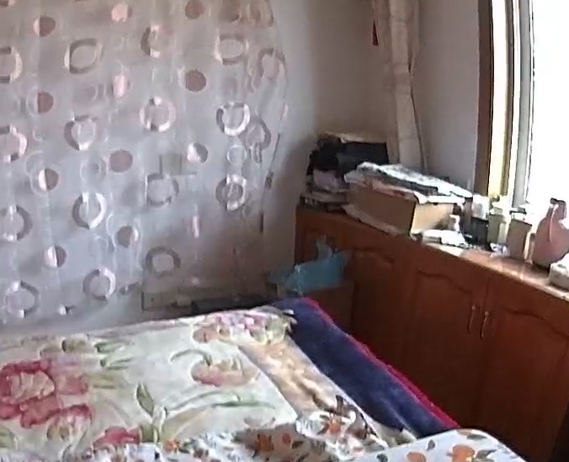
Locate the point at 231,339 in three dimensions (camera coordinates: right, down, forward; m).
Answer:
(-0.144, 0.298, 1.399)

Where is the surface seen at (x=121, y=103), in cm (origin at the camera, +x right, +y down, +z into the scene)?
(-63.4, -54.3, 201.0)

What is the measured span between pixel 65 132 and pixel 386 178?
1258mm

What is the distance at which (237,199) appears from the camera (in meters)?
2.319

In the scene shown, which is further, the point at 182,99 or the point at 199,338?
the point at 182,99

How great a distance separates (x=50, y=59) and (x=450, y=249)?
1649 mm

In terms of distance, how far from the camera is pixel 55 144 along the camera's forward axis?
6.252 feet

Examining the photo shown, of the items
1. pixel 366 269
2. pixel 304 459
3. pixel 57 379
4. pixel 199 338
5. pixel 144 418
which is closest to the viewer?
pixel 304 459

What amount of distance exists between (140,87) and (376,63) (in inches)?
44.71

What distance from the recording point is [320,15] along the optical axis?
2.397m

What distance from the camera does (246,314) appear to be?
5.264 ft

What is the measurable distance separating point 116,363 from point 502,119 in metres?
1.775

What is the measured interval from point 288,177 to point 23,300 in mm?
1310

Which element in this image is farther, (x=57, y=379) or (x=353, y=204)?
(x=353, y=204)

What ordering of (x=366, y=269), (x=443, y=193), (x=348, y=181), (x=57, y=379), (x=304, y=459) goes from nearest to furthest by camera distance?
(x=304, y=459), (x=57, y=379), (x=443, y=193), (x=366, y=269), (x=348, y=181)

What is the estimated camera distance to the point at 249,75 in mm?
2256

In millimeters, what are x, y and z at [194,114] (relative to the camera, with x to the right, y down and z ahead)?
(-362, -510, 2162)

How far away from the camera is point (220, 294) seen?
92.13 inches

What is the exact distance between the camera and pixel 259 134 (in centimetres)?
232.2

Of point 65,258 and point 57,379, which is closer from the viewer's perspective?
point 57,379

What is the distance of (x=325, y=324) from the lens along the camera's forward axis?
1508mm

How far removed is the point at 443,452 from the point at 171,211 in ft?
6.051

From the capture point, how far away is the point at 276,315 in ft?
5.201
